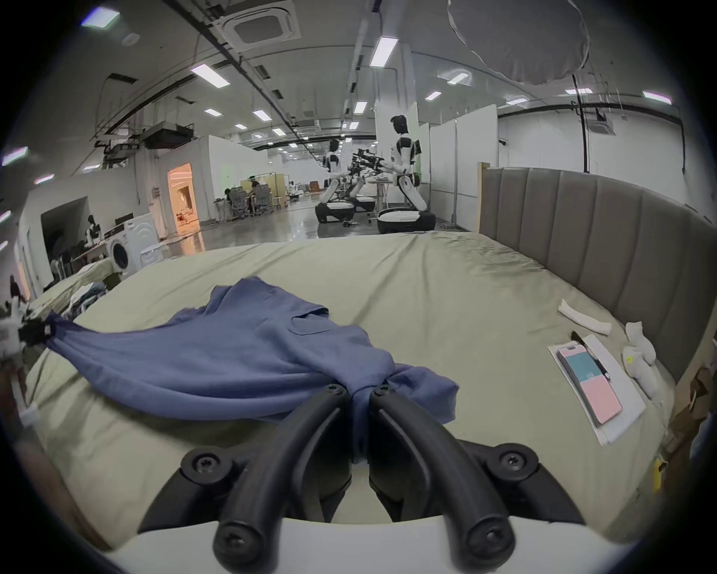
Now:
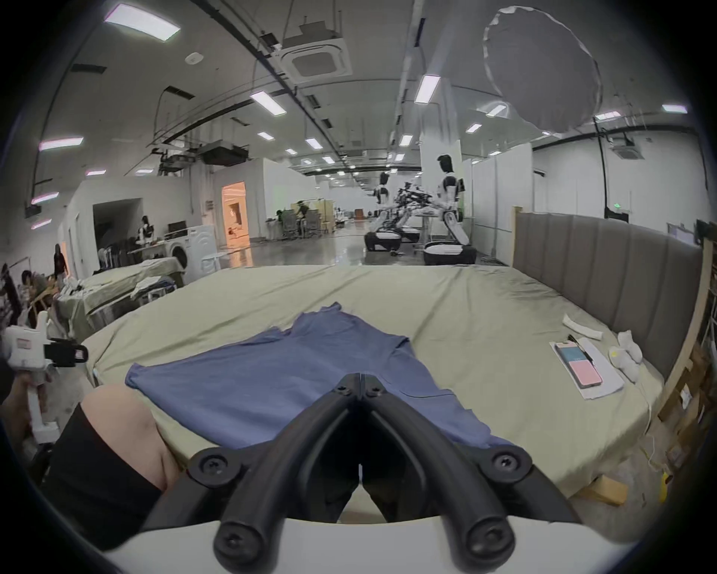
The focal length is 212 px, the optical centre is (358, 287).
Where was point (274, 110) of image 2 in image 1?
[218, 83]
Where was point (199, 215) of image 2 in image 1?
[146, 204]
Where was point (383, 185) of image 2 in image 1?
[333, 152]
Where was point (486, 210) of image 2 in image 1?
[445, 174]
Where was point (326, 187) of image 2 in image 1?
[279, 162]
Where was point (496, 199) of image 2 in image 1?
[456, 162]
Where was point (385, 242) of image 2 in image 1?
[337, 212]
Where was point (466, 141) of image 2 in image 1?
[424, 109]
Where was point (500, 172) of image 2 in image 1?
[460, 136]
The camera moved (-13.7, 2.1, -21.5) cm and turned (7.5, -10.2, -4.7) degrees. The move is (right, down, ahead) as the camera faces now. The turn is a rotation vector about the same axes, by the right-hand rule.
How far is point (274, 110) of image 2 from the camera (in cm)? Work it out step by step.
Same point in image 1: (218, 83)
Lens distortion: too large to triangulate
Estimated depth ≈ 356.9 cm
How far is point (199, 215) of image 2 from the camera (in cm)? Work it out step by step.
Same point in image 1: (146, 204)
Lens distortion: too large to triangulate
Estimated depth ≈ 618.6 cm
